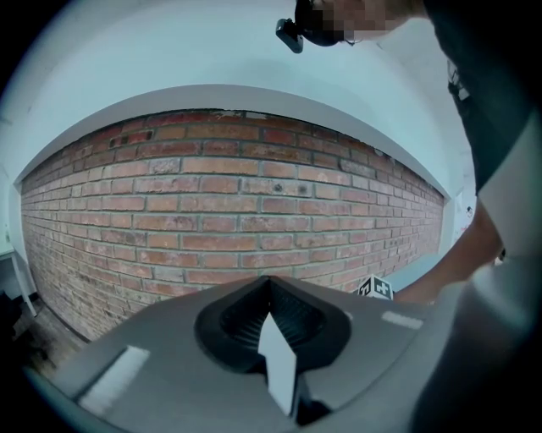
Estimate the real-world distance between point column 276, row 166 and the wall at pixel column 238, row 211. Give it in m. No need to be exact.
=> 0.18 m
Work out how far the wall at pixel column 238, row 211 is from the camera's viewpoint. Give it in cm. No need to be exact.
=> 37 cm
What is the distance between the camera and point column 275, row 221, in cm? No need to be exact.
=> 40 cm
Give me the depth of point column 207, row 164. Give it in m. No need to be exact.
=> 0.34 m
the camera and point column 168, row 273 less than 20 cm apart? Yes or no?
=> No
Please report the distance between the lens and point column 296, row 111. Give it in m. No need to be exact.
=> 0.31 m
